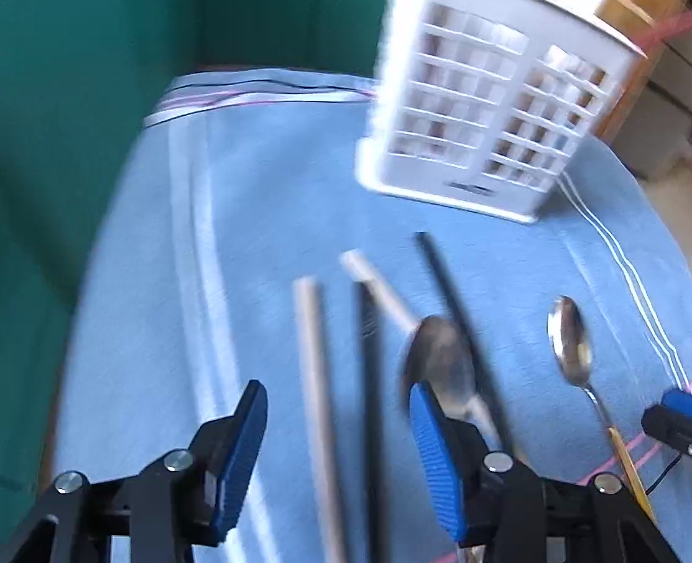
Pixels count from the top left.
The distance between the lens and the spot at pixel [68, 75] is 44.7 cm.
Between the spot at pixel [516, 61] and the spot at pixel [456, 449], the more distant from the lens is the spot at pixel [516, 61].
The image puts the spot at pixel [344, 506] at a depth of 13.9 cm.
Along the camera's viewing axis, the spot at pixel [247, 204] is 22.4 cm out.
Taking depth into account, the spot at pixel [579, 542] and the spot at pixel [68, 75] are 76.5 cm apart.
